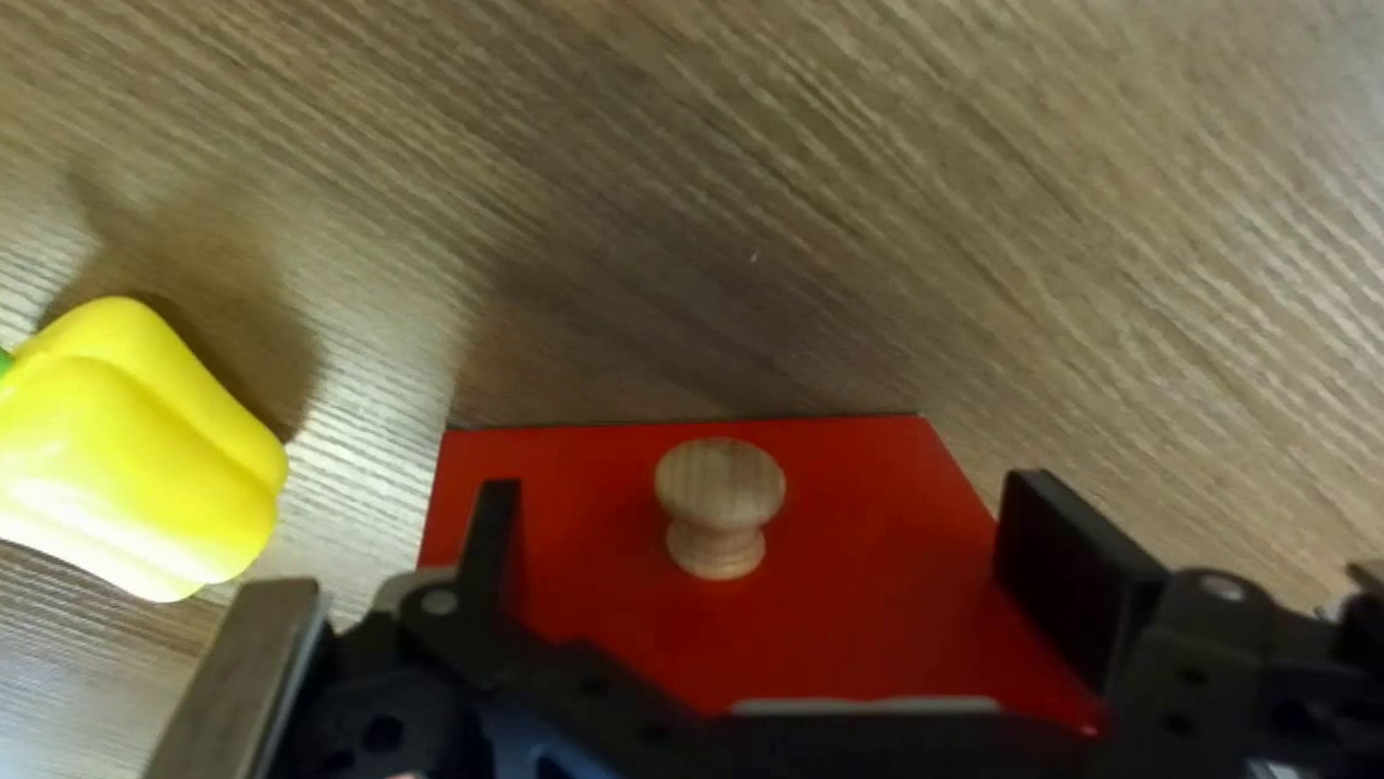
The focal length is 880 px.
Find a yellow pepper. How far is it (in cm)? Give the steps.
Pixel: (107, 453)
Endpoints: (50, 555), (149, 309)
Size in pixels = √((149 - 50)² + (555 - 309)²) = 265 px
Physical size ≈ 5.3 cm
Distance = focal length × physical size / size in pixels = 880 × 5.3 / 265 = 17.6 cm
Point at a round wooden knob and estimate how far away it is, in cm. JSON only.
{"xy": [718, 489], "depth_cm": 16.2}
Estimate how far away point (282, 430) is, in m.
0.21
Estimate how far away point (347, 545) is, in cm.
23.8
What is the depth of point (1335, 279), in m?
0.20
